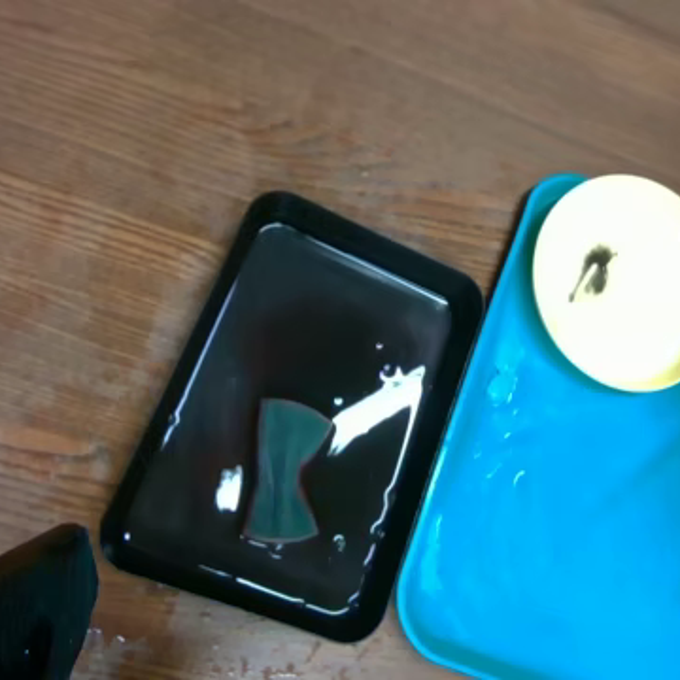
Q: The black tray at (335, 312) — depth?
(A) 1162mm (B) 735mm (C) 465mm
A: C
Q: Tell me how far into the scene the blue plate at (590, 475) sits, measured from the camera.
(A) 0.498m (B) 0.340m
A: A
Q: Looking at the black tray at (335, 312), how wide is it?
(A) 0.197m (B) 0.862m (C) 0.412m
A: A
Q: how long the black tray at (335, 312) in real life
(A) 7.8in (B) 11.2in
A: B
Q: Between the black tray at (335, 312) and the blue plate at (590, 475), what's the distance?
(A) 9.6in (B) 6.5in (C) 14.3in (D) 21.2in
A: A
